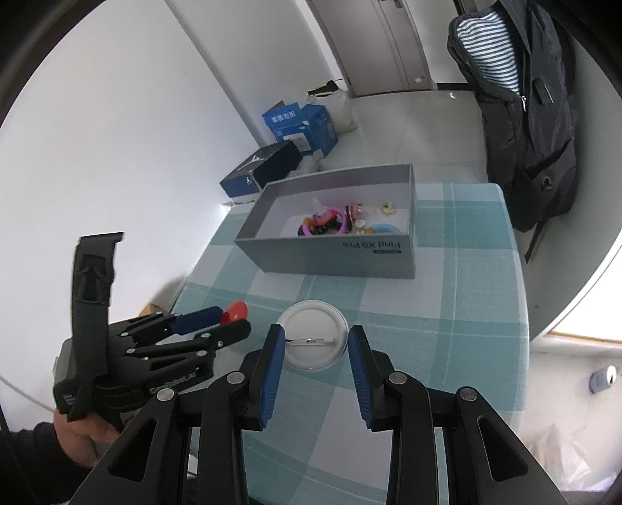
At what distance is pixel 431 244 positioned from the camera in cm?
22.4

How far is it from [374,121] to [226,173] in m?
1.093

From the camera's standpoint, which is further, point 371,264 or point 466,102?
point 466,102

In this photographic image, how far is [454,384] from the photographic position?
0.146 meters

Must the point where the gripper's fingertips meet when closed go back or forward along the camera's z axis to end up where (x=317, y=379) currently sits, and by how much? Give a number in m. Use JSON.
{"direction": "forward", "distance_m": 0.067}

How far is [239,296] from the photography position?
291 millimetres

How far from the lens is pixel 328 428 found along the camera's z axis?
0.166 m

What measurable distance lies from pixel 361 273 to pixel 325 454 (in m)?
0.171

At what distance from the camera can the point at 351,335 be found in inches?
4.50

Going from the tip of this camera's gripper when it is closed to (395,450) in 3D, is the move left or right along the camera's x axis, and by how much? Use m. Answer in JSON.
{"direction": "right", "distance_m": 0.020}

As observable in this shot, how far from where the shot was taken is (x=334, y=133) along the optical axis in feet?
4.440

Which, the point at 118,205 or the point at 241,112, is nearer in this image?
the point at 118,205

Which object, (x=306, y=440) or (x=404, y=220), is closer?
(x=306, y=440)

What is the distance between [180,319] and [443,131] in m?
1.507

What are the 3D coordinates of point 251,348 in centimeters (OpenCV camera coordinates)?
(-7.1, 8.4, 24.0)

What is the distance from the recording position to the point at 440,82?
1.450m

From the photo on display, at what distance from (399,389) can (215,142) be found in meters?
1.281

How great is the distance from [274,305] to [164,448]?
22.0cm

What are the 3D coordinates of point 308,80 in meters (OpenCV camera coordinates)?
(-0.076, -1.553, 1.511)

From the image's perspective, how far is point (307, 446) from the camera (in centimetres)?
16.1

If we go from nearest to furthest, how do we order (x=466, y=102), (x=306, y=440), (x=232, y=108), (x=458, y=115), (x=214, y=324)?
(x=306, y=440) → (x=214, y=324) → (x=232, y=108) → (x=458, y=115) → (x=466, y=102)

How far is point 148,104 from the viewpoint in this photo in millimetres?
655

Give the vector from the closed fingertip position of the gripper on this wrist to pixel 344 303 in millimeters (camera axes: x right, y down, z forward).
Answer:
(24, -4, 100)

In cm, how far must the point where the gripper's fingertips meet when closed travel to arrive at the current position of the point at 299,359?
1.7

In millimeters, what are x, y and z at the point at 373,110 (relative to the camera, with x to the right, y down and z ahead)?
(446, -1276, 1578)

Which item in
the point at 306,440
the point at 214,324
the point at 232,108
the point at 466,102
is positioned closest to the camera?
the point at 306,440

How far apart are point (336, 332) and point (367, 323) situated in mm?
88
